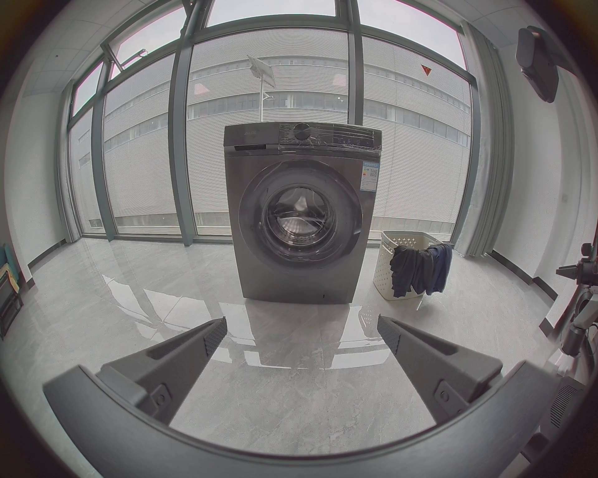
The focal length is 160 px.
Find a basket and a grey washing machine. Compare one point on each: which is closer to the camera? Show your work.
Basket: pixel (416, 239), depth ≈ 93.4 cm
Grey washing machine: pixel (302, 183), depth ≈ 56.8 cm
Depths: 56.8 < 93.4
Closer to the camera: grey washing machine
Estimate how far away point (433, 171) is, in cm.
123.0
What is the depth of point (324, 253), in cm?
68.5
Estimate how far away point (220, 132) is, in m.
1.118
